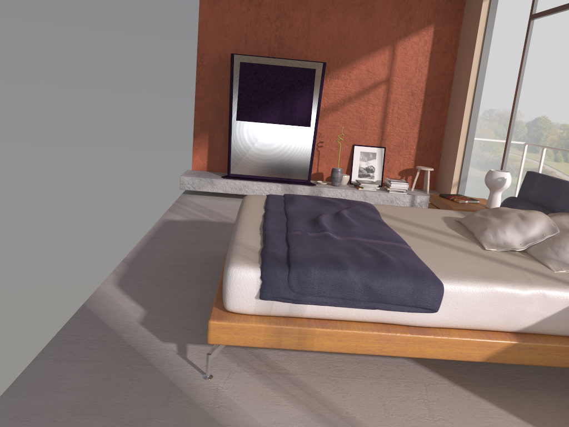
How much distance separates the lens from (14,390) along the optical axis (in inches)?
86.0

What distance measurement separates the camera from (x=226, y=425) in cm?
208

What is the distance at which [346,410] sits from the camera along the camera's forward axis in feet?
7.40

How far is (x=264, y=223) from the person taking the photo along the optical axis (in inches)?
122

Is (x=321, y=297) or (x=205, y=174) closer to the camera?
(x=321, y=297)

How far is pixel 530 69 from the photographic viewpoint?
20.8 metres

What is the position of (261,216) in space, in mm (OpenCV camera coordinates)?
(-157, 21, 3357)

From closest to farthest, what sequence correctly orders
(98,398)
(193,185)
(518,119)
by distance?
(98,398) < (193,185) < (518,119)

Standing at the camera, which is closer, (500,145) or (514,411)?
(514,411)

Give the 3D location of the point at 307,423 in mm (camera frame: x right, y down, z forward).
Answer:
(98, 913, 2139)

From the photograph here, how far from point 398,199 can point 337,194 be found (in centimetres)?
82

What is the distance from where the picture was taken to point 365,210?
372cm

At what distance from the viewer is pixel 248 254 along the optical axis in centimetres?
254

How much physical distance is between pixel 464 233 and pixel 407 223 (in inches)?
15.4

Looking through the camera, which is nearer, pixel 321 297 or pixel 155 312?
pixel 321 297

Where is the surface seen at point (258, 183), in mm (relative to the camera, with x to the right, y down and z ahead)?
(-343, -393, 6401)

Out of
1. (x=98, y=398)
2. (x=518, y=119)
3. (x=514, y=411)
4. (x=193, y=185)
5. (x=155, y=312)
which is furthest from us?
(x=518, y=119)

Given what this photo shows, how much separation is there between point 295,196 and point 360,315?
1615 mm

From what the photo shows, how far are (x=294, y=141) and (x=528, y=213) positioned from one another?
144 inches

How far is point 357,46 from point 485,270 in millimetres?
4721

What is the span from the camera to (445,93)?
678 centimetres

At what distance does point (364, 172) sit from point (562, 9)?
120 inches

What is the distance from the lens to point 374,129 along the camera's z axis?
6861 mm
